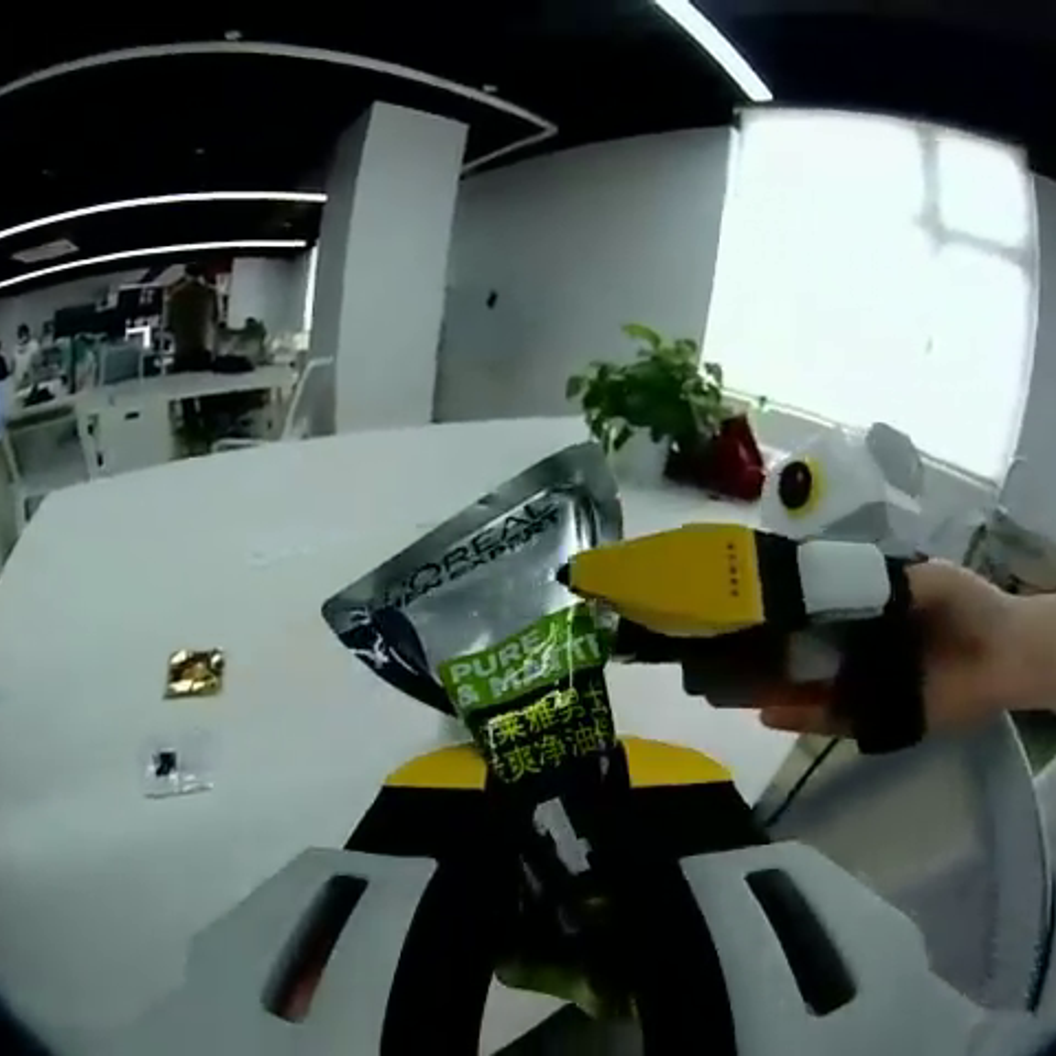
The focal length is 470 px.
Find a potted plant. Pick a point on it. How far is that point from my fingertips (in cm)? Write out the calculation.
Where the fingertips would meet: at (541, 707), depth ≈ 12.4 cm
Potted plant: at (656, 405), depth ≈ 96.6 cm
Ahead = object depth - fingertip depth = 96.6 - 12.4 = 84.2 cm
Right of the fingertips ≈ 23.0 cm
Down from the fingertips ≈ -31.2 cm
Straight-line distance = √(ahead² + right² + down²) = √(84.2² + 23.0² + (-31.2)²) = 92.7 cm
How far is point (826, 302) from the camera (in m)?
1.86
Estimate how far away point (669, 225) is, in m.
2.30
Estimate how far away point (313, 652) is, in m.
0.41
